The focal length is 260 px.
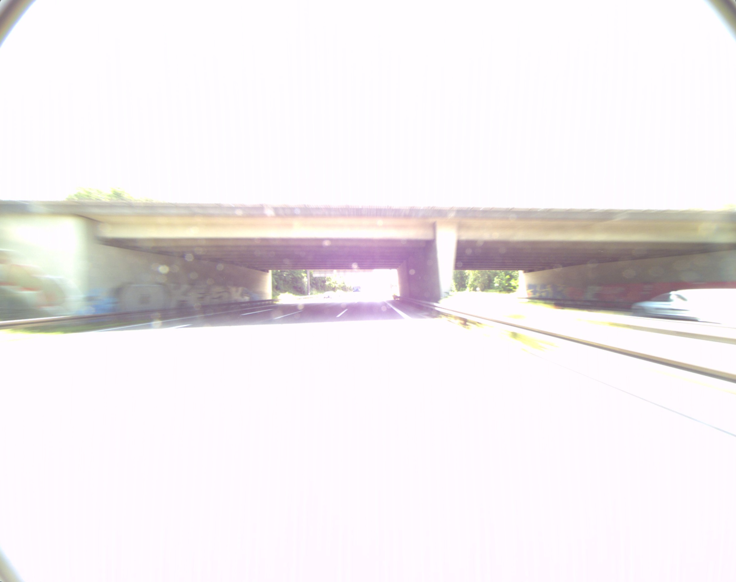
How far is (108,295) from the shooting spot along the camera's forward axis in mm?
15979

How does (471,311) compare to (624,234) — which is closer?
(471,311)

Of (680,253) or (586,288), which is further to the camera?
(586,288)

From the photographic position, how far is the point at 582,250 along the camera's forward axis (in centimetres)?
2305

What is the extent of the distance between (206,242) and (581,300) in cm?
3773

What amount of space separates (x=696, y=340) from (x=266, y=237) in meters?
17.3

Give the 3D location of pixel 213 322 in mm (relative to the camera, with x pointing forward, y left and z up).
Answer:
(15667, 9478, -1714)

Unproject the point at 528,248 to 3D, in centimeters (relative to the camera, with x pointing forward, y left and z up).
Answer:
(1992, -1223, 351)

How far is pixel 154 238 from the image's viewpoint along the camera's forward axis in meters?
15.7

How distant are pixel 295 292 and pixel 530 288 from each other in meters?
47.7

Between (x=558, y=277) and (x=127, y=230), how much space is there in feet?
149

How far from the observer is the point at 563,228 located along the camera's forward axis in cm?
1715

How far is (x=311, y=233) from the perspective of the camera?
1620 centimetres

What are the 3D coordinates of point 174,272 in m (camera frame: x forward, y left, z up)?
(21.30, 16.08, 1.79)

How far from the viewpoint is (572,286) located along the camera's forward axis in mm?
33121

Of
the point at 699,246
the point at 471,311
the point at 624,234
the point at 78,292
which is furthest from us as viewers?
the point at 699,246

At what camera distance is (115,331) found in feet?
42.1

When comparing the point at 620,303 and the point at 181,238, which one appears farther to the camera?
the point at 620,303

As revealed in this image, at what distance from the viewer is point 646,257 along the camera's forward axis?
998 inches

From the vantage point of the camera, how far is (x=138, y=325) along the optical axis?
50.5ft

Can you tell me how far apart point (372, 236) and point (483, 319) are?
1039 cm

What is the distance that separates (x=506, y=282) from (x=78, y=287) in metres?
88.0

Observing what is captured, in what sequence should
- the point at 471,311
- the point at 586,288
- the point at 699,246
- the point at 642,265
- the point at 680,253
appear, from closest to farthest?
1. the point at 471,311
2. the point at 699,246
3. the point at 680,253
4. the point at 642,265
5. the point at 586,288
